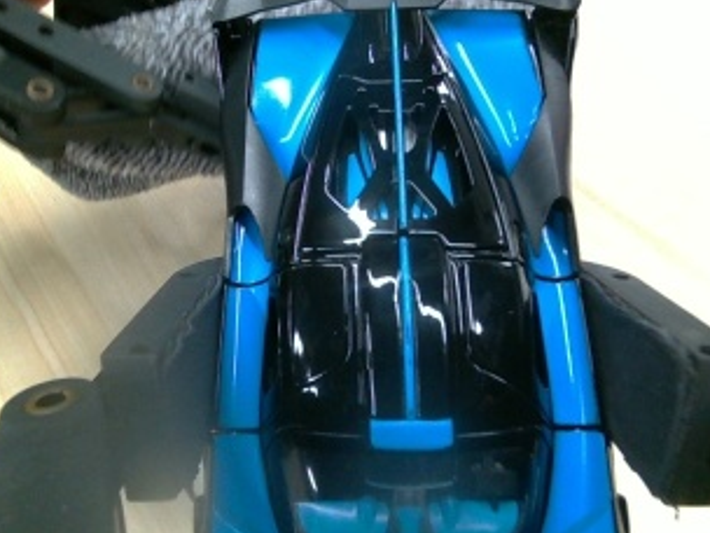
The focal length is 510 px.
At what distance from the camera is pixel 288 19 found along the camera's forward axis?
8.9cm

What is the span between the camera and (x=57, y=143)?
0.120 metres

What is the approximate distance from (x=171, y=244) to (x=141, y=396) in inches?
6.44

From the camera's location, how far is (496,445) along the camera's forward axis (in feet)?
0.253

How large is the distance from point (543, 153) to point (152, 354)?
67 mm

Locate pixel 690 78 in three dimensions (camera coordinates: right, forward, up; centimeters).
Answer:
(14.9, 22.4, 8.4)

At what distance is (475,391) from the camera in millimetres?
78

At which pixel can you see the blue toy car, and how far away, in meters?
(400, 251), 0.082 meters

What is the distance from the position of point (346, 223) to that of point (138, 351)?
3.7cm

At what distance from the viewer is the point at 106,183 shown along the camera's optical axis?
0.514ft

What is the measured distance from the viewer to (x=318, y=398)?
0.079 metres

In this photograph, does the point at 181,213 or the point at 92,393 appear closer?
the point at 92,393

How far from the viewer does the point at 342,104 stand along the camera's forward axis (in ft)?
0.284

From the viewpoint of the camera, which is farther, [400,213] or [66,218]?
[66,218]

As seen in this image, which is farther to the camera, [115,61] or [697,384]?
[115,61]

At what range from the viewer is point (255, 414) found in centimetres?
7.8

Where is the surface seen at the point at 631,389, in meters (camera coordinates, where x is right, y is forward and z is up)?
(0.040, 0.073, -0.018)
